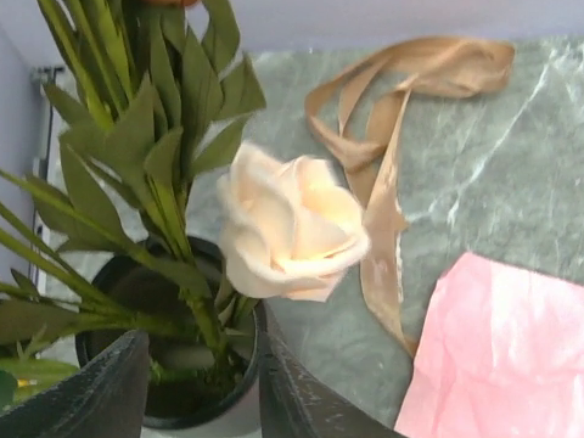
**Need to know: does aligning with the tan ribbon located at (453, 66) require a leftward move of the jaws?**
nope

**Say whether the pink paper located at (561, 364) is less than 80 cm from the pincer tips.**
yep

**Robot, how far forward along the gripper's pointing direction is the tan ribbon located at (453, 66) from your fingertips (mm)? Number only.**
316

